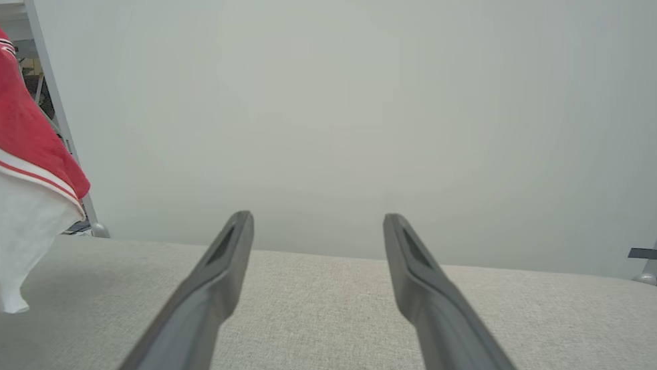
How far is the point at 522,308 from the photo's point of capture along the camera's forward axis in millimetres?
345

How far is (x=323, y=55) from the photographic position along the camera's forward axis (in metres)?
0.553

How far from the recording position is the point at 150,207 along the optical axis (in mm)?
727

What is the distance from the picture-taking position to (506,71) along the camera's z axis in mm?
522

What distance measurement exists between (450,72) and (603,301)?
36.6 centimetres

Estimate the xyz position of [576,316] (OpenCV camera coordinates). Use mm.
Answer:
(249, 133, 335)

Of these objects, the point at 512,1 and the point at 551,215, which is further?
the point at 551,215

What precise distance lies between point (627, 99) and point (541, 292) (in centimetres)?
35.4

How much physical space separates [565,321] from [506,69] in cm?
36.9

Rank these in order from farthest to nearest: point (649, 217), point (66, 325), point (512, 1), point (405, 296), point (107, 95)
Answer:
point (107, 95)
point (649, 217)
point (512, 1)
point (66, 325)
point (405, 296)

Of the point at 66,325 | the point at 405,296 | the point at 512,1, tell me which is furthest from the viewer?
the point at 512,1

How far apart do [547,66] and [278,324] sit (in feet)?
1.741

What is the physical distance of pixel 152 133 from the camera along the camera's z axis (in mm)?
656

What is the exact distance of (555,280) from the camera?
1.347ft

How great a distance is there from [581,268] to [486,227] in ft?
0.628

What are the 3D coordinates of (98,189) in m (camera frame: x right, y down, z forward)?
(-0.544, 0.011, 0.732)

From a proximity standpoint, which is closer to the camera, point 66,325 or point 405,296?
point 405,296

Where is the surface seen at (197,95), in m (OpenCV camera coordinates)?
(-0.250, -0.171, 0.611)

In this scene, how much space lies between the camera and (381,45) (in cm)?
53.5

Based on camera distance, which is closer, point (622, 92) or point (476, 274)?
point (476, 274)

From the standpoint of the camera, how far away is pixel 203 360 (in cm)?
6.6

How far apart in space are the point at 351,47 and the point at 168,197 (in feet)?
1.633

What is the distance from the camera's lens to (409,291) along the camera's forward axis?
0.275ft
